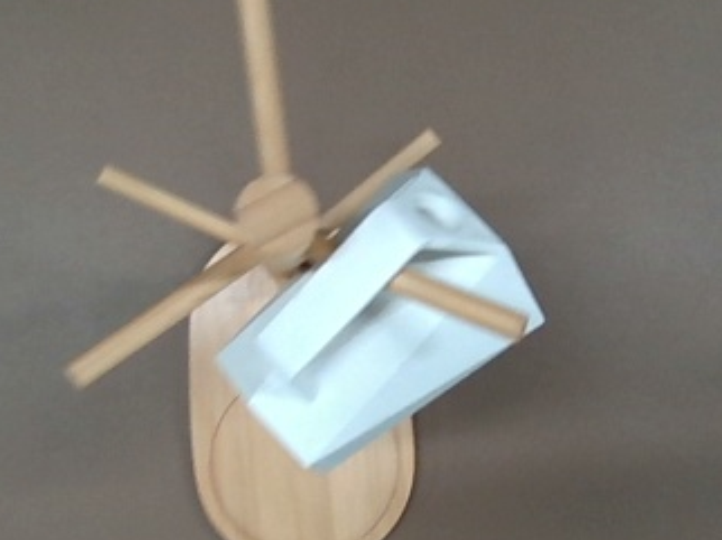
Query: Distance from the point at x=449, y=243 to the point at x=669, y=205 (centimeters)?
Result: From the point at x=669, y=205 to the point at x=449, y=243 it is 33.0 centimeters.
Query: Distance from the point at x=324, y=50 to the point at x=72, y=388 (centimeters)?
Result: From the point at x=72, y=388 to the point at x=324, y=50 it is 26.6 centimeters.
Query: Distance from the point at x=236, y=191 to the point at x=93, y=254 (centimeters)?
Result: From the point at x=93, y=254 to the point at x=236, y=191 it is 9.8 centimeters.
